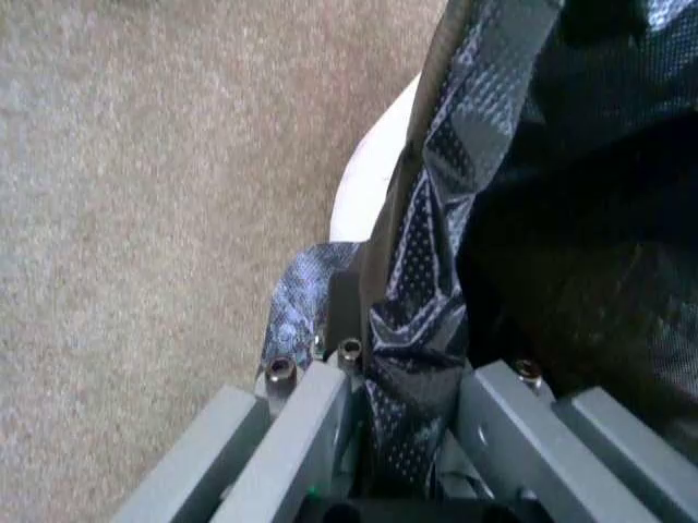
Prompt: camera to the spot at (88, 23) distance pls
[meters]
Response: 0.273 meters, roughly.

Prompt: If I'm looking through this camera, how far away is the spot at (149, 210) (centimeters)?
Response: Close to 28.8 centimeters.

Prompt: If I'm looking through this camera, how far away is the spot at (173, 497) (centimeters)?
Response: I'd say 6.1 centimeters.

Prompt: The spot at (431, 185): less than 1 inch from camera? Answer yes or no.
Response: No.

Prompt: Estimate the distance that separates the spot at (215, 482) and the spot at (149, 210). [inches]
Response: Approximately 10.5 inches.

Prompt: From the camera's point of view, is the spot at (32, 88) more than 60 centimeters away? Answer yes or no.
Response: No.

